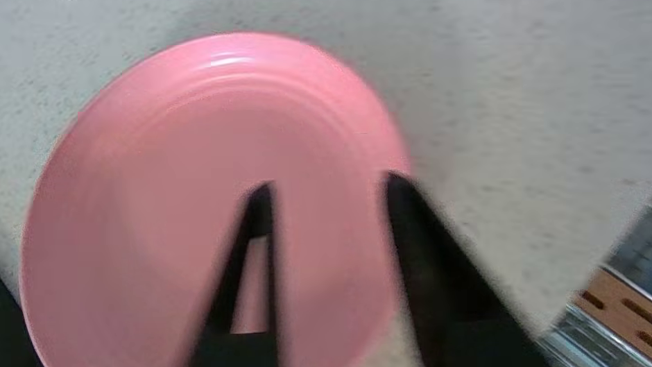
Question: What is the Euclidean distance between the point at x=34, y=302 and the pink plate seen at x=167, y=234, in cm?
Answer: Around 6.9 centimetres, point to point.

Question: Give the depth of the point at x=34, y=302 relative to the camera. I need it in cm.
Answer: Roughly 19.3 centimetres from the viewpoint.

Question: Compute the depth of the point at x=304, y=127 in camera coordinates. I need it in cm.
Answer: 24.1 centimetres or so.

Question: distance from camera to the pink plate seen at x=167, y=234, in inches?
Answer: I'd estimate 9.4 inches.

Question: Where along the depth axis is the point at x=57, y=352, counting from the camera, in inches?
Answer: The camera is 7.3 inches from the point at x=57, y=352.

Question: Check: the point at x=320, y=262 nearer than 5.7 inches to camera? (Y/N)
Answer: N

